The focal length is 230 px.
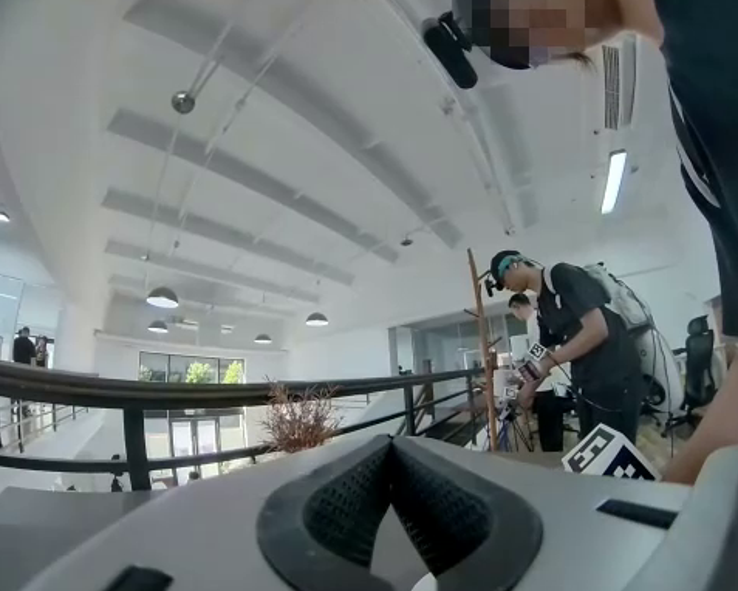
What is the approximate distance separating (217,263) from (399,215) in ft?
13.726

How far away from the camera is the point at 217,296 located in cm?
597.6

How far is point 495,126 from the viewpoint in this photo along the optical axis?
2.158 meters

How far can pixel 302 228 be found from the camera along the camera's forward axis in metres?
4.337

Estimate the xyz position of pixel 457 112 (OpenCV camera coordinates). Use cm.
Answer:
(80.9, -182.1, 190.8)

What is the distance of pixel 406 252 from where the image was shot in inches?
203.77

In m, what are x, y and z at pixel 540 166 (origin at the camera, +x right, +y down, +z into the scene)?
(2.292, -1.857, 2.552)

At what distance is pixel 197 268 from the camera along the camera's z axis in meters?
4.760

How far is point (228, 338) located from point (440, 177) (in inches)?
261.60

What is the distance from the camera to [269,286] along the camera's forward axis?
19.809ft

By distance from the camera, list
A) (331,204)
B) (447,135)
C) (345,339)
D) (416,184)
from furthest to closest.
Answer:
1. (345,339)
2. (331,204)
3. (416,184)
4. (447,135)

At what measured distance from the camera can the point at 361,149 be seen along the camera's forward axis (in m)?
2.671

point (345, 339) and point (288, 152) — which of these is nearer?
point (288, 152)

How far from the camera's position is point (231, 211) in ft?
12.118

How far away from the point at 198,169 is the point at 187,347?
4751 millimetres

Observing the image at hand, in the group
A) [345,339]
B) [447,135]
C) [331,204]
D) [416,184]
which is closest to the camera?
[447,135]

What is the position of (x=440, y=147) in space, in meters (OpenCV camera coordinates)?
(0.843, -1.865, 2.616)

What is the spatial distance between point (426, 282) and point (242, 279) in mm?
4443

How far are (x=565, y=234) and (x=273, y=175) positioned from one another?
16.074 ft

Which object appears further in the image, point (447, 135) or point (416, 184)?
point (416, 184)

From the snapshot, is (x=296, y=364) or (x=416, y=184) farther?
(x=296, y=364)

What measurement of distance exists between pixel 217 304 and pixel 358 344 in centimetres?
410.5

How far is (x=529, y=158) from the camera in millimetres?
2483
